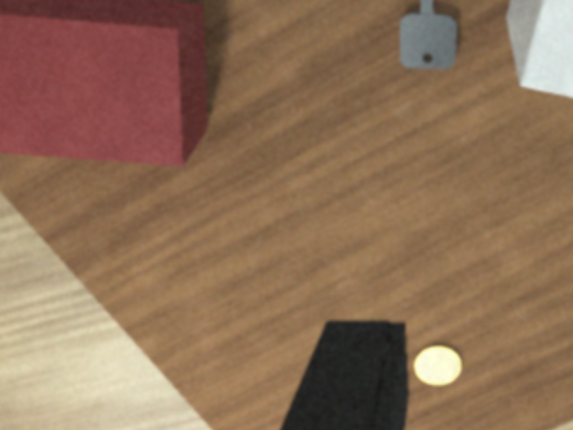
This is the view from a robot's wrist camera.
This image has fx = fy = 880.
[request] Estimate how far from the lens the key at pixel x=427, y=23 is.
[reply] approx. 0.333 meters
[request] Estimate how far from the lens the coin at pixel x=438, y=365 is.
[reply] approx. 0.410 meters
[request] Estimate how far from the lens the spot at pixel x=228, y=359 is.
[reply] approx. 0.429 meters
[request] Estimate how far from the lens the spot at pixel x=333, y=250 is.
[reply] approx. 0.392 meters
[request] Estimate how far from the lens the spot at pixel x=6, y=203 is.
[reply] approx. 0.409 meters
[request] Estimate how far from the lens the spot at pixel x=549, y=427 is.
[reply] approx. 0.420 meters
